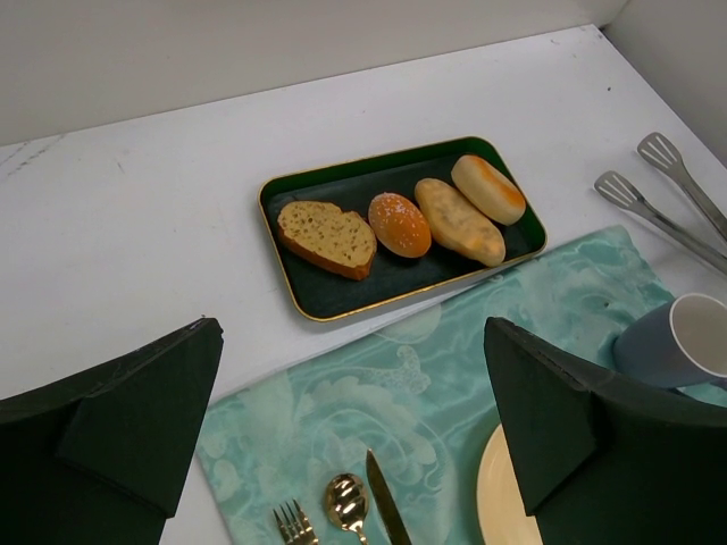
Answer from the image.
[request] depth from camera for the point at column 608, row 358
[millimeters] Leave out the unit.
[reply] 493
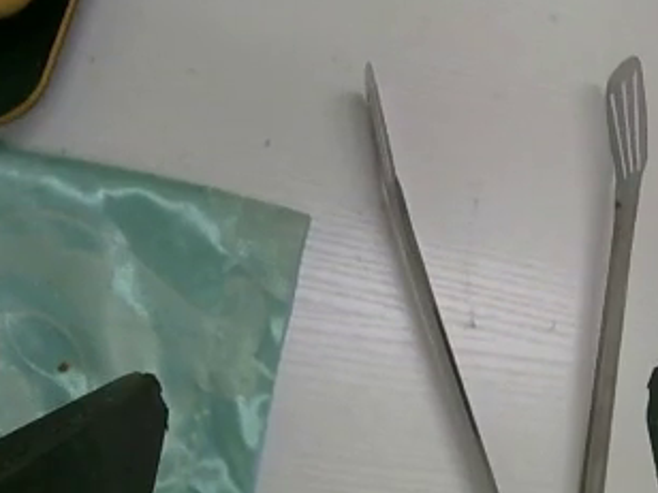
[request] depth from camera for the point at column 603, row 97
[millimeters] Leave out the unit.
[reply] 403
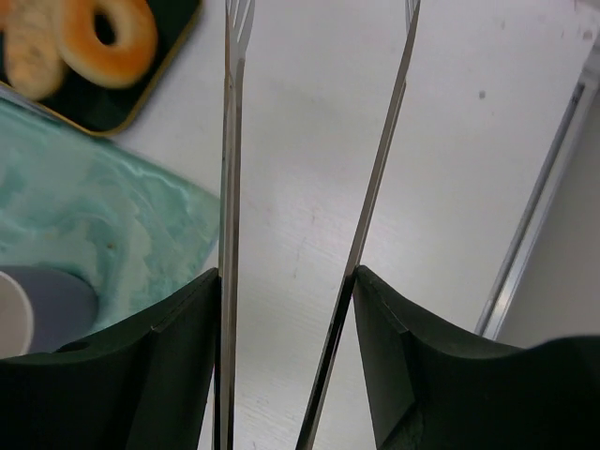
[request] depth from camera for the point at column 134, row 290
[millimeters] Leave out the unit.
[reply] 336
